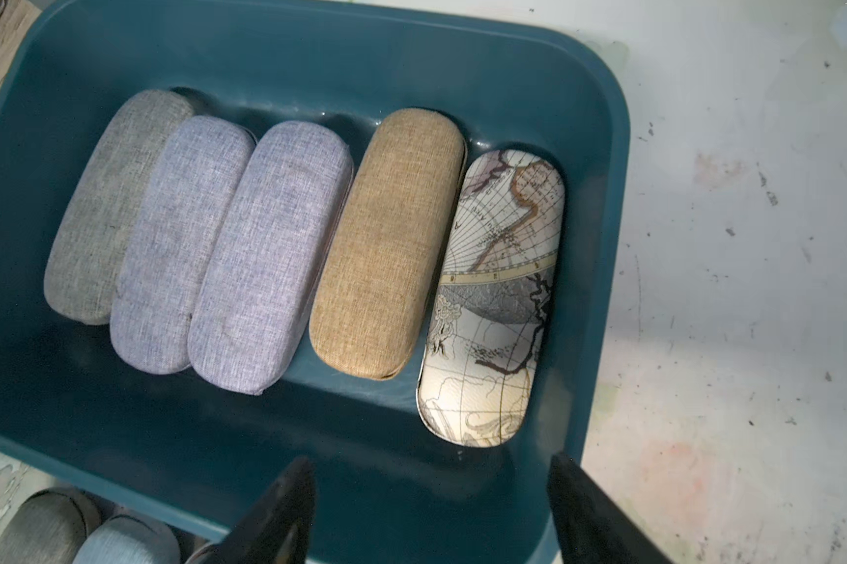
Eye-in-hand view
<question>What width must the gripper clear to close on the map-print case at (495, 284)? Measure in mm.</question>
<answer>61 mm</answer>
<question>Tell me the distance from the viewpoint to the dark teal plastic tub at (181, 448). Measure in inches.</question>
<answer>7.3 in</answer>
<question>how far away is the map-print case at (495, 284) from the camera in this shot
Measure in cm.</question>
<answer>18.0 cm</answer>
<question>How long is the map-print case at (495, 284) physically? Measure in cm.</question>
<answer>15.7 cm</answer>
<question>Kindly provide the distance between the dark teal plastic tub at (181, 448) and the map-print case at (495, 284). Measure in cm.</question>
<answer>19.5 cm</answer>
